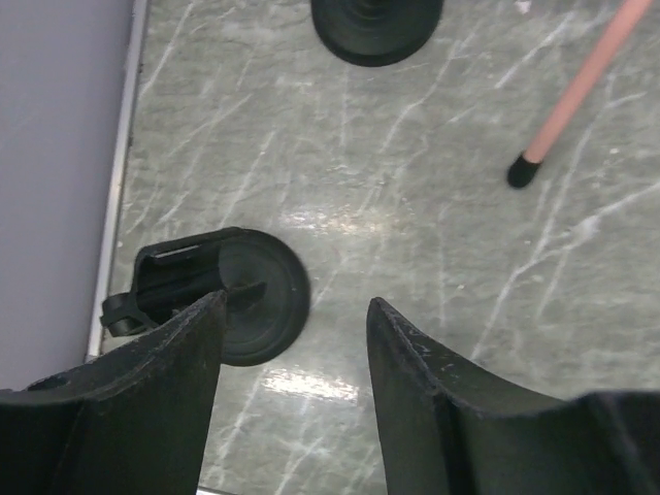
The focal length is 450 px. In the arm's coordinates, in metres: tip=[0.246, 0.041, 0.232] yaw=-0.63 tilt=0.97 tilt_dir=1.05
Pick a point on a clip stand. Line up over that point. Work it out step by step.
Clip stand: pixel (234, 260)
Where the gripper would land: (348, 292)
Error right in the picture ≈ -0.093 m
Error up in the picture ≈ 0.025 m
Picture right, in the arm's axes = (cos(yaw), sin(yaw)) = (cos(-0.63), sin(-0.63)) = (0.808, -0.589)
Picture up, in the arm's axes = (-sin(yaw), cos(yaw)) = (0.589, 0.808)
Move = error right × picture right + error up × picture up = -0.093 × (0.808, -0.589) + 0.025 × (0.589, 0.808) = (-0.060, 0.075) m
Target = tip + move = (0.246, 0.041) + (-0.060, 0.075) = (0.186, 0.116) m
Length of the move = √((-0.060)² + 0.075²) = 0.096 m
Already lined up (within 0.02 m)? 0.096 ≥ 0.02, so no
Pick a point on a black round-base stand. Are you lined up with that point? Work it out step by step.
Black round-base stand: pixel (374, 31)
Where the gripper would land: (348, 292)
Error right in the picture ≈ 0.021 m
Error up in the picture ≈ 0.211 m
Picture right, in the arm's axes = (cos(yaw), sin(yaw)) = (cos(-0.63), sin(-0.63)) = (0.808, -0.589)
Picture up, in the arm's axes = (-sin(yaw), cos(yaw)) = (0.589, 0.808)
Move = error right × picture right + error up × picture up = 0.021 × (0.808, -0.589) + 0.211 × (0.589, 0.808) = (0.141, 0.158) m
Target = tip + move = (0.246, 0.041) + (0.141, 0.158) = (0.387, 0.199) m
Length of the move = √(0.141² + 0.158²) = 0.212 m
Lined up (within 0.02 m)? 0.212 ≥ 0.02, so no
